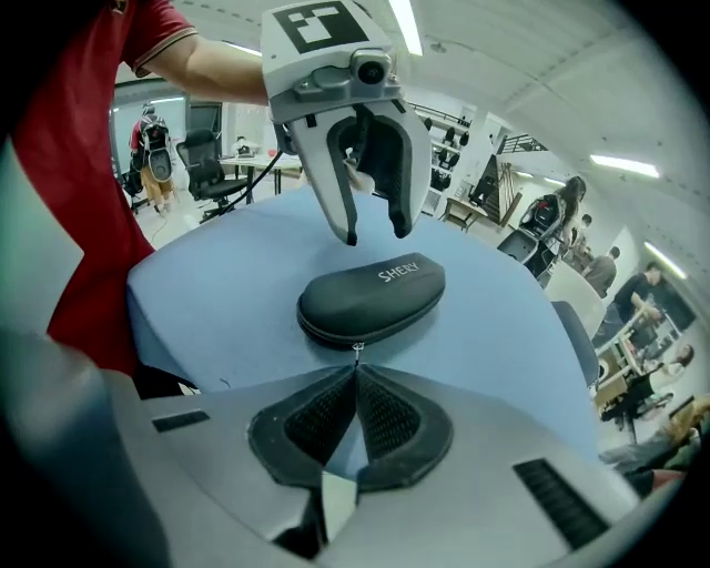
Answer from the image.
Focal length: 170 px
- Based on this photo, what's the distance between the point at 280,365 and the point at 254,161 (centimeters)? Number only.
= 148.4
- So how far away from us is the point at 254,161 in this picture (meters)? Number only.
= 0.975
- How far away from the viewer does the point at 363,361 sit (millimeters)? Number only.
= 134
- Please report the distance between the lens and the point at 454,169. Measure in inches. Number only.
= 98.6
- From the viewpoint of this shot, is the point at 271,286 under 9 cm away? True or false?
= False.
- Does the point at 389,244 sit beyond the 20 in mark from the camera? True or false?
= False.
